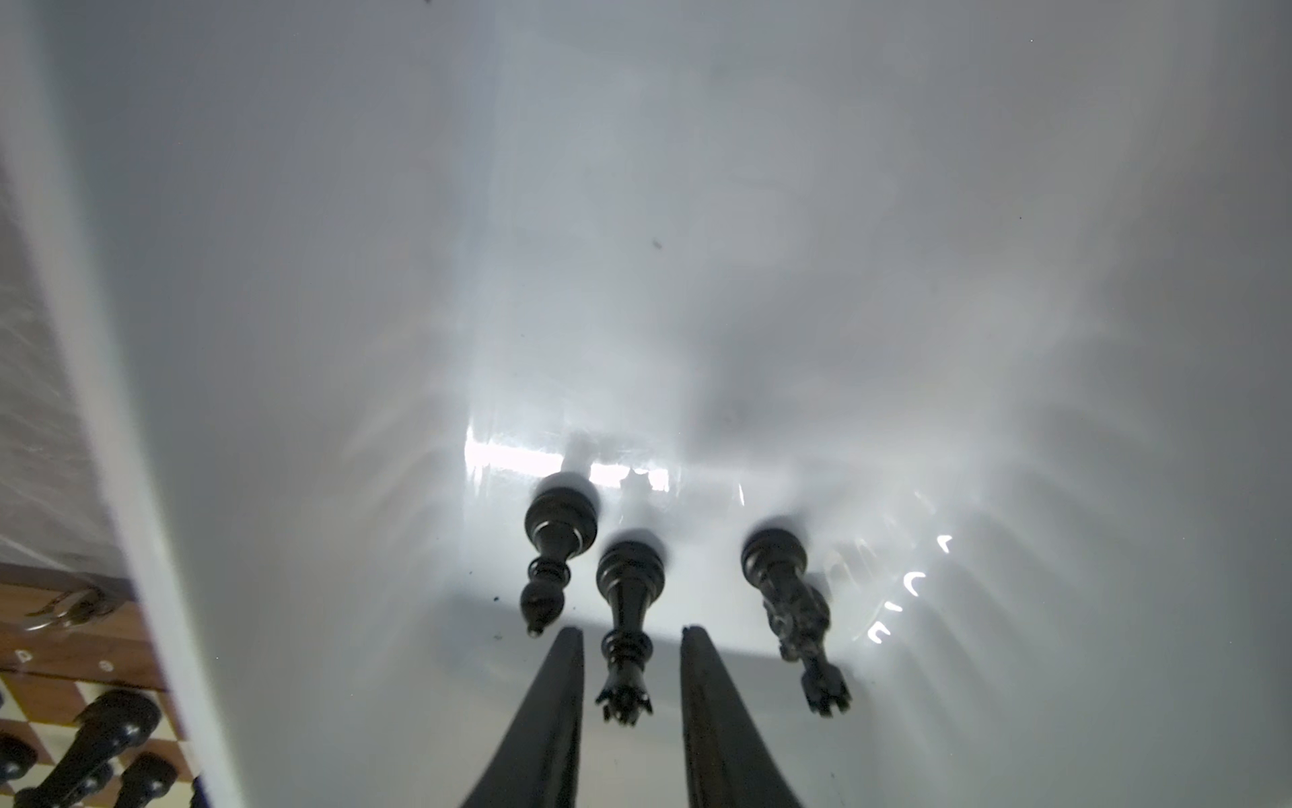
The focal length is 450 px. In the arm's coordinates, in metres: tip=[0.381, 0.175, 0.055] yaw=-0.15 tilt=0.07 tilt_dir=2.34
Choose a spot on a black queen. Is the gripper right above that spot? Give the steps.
Black queen: at (626, 594)
Where the gripper would land: (634, 523)
Error right in the image ≈ -0.001 m
Error up in the image ≈ -0.011 m
Image right, in the arm's axes = (cos(yaw), sin(yaw)) = (cos(-0.15), sin(-0.15)) = (0.989, -0.149)
Image up, in the arm's axes = (-sin(yaw), cos(yaw)) = (0.149, 0.989)
Move = error right × image right + error up × image up = -0.001 × (0.989, -0.149) + (-0.011) × (0.149, 0.989) = (-0.003, -0.011) m
Goal = tip + move = (0.381, 0.175) + (-0.003, -0.011) = (0.378, 0.164) m
Length of the move = √((-0.003)² + (-0.011)²) = 0.011 m
Lined up (within 0.02 m)? 0.011 < 0.02, so yes
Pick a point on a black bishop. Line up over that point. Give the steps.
Black bishop: at (552, 553)
Where the gripper would land: (634, 523)
Error right in the image ≈ -0.020 m
Error up in the image ≈ 0.003 m
Image right, in the arm's axes = (cos(yaw), sin(yaw)) = (cos(-0.15), sin(-0.15)) = (0.989, -0.149)
Image up, in the arm's axes = (-sin(yaw), cos(yaw)) = (0.149, 0.989)
Move = error right × image right + error up × image up = -0.020 × (0.989, -0.149) + 0.003 × (0.149, 0.989) = (-0.019, 0.006) m
Goal = tip + move = (0.381, 0.175) + (-0.019, 0.006) = (0.362, 0.181) m
Length of the move = √((-0.019)² + 0.006²) = 0.01992 m
Lined up to begin with (within 0.02 m)? 0.01992 < 0.02, so yes
